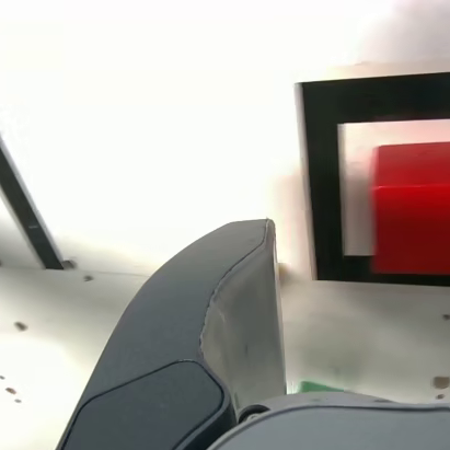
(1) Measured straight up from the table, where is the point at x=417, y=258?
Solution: 3.9 cm
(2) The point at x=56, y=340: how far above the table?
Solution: 0.0 cm
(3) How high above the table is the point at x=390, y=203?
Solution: 4.0 cm
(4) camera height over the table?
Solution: 18.7 cm
